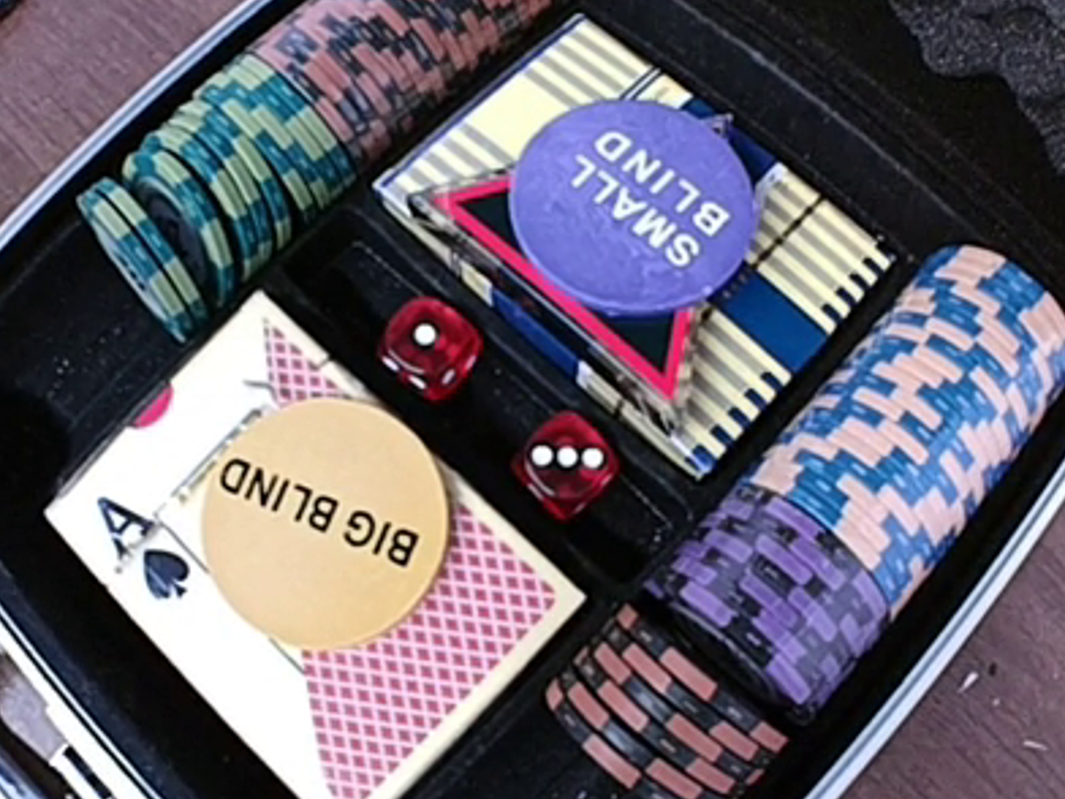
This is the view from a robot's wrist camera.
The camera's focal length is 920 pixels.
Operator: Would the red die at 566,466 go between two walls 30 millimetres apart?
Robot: Yes
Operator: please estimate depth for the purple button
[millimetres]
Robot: 165 millimetres
